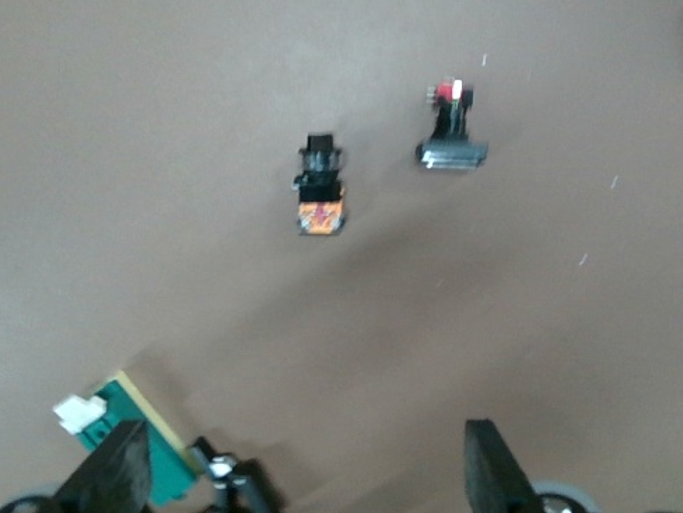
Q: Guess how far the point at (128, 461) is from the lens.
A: About 0.140 m.
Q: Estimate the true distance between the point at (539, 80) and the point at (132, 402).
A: It's about 0.430 m.
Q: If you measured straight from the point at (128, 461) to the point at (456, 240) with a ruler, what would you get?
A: Looks like 0.352 m.
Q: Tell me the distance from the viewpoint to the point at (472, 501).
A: Estimated at 0.135 m.
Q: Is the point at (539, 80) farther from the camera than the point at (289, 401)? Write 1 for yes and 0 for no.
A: 0
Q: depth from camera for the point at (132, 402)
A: It's roughly 0.469 m from the lens.
